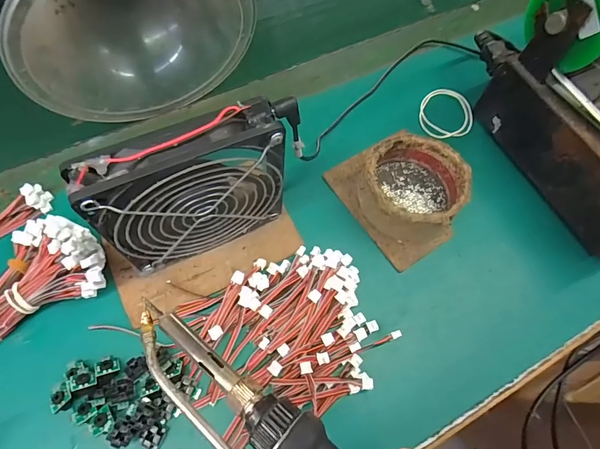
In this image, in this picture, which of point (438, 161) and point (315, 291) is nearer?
point (315, 291)

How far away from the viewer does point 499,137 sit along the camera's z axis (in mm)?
366

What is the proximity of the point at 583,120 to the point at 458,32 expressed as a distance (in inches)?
7.66

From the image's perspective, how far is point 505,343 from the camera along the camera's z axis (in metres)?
0.29

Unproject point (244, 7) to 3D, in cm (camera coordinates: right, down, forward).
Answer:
(-4.3, -16.7, 29.1)

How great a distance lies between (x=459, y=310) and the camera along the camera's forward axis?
0.30 meters

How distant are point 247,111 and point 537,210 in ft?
0.93

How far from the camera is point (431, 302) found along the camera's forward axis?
1.002 ft

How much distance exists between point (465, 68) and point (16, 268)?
45.3 centimetres

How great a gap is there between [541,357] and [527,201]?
13.6 cm

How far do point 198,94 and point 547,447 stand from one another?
72.9cm

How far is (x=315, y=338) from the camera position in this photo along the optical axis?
0.28 m

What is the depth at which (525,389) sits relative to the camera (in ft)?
2.10

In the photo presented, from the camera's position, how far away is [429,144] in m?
0.32

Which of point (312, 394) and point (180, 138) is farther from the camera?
point (312, 394)

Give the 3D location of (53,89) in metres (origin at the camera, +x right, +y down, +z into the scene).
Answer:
(-0.184, -0.101, 0.282)

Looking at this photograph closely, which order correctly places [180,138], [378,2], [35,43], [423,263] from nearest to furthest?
[180,138], [35,43], [423,263], [378,2]

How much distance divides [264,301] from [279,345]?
33 millimetres

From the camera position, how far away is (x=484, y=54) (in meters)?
0.36

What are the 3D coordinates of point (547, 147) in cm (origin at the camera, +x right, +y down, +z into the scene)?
(21.1, -6.6, 32.3)

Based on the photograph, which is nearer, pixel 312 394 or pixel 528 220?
pixel 312 394

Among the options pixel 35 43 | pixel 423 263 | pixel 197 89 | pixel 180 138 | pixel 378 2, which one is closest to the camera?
pixel 180 138

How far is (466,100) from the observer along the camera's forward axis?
38.9cm
